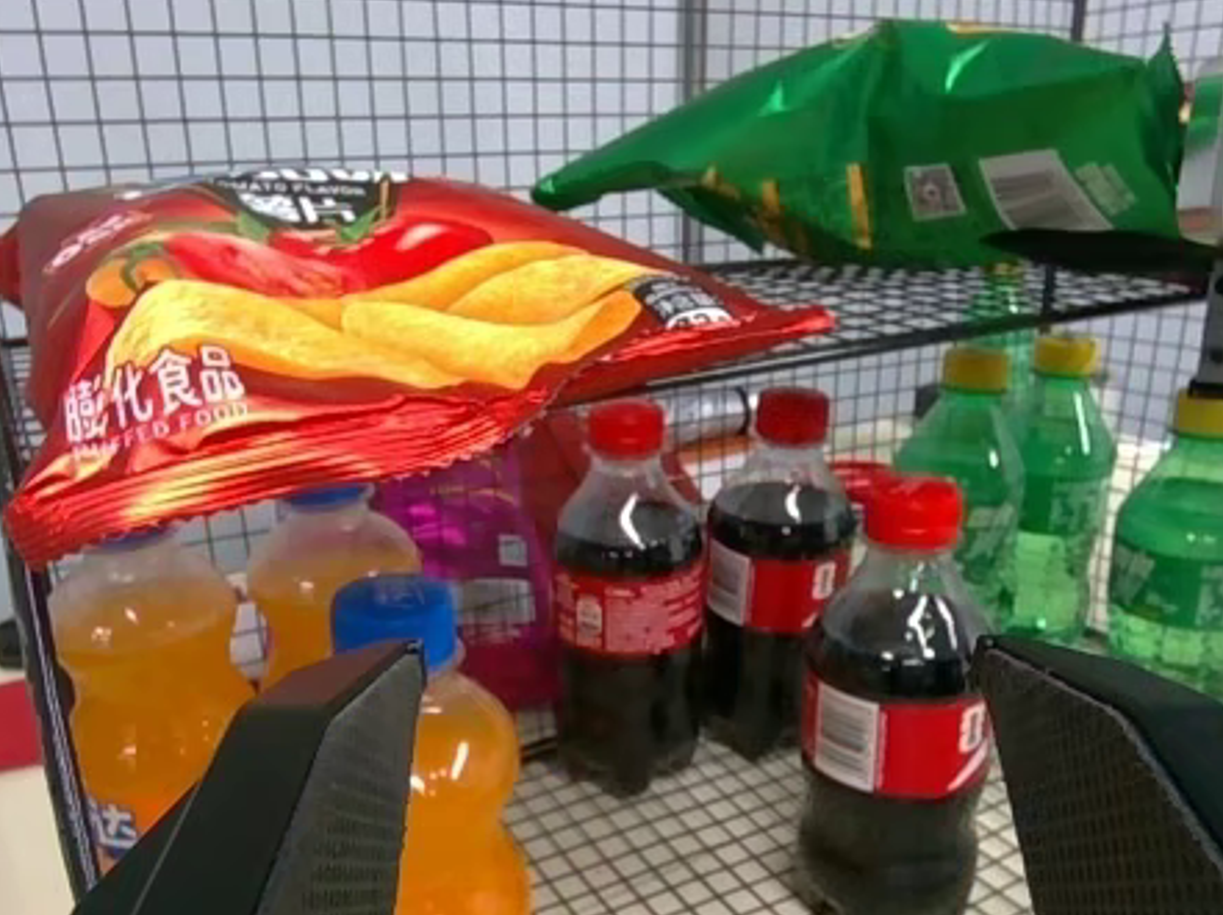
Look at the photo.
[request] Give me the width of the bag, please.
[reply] In reality, the bag is 6.6 cm wide.
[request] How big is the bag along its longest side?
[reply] Taking its longest dimension, the bag measures about 16.1 cm.
